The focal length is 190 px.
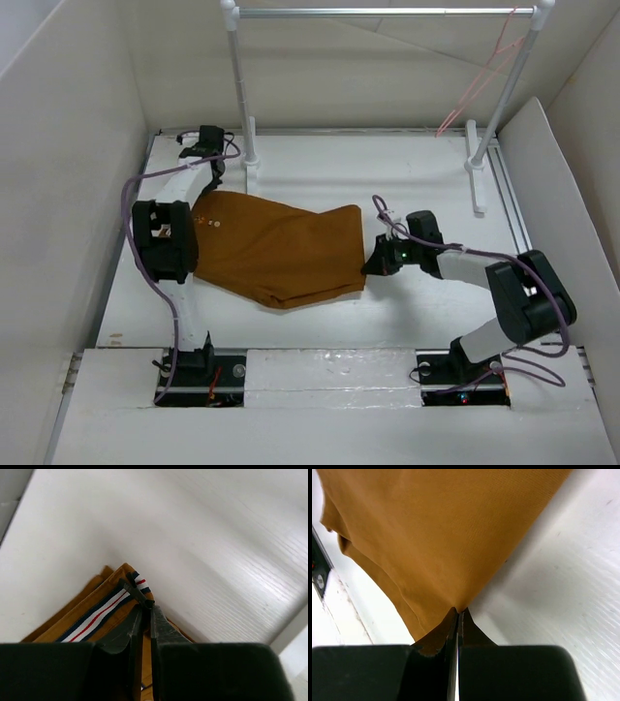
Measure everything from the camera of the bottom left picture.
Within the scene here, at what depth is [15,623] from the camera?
11.08 inches

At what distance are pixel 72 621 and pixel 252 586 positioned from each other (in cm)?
20.6

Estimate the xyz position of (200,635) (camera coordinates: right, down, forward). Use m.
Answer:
(0.053, 0.057, 0.219)

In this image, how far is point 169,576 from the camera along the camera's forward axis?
216 mm

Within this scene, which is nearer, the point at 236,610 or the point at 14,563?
the point at 236,610

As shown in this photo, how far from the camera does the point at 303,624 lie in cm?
17.7

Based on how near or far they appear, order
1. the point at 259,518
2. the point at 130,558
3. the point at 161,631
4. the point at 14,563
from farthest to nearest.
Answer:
the point at 14,563 > the point at 130,558 > the point at 259,518 > the point at 161,631

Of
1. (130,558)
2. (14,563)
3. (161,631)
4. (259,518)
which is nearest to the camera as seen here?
(161,631)

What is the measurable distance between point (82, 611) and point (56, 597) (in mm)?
56

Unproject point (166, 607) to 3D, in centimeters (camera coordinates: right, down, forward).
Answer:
(1.4, 2.6, 22.2)

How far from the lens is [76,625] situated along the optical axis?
0.748ft

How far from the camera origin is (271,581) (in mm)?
192

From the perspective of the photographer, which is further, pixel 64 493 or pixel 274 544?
pixel 64 493

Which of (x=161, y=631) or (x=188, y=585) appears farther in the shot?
(x=188, y=585)

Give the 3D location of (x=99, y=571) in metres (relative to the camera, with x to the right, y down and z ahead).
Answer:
(-0.066, -0.016, 0.235)

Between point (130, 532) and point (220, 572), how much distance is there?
0.352 ft

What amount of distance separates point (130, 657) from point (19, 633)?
0.963 feet

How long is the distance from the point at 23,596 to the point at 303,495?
0.35m

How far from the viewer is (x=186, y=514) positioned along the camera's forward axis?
0.20m

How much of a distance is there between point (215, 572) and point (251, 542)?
4.5 centimetres

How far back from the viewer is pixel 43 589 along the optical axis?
0.849 feet

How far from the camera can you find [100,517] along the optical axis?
0.730ft

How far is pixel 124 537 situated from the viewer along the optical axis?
0.22m
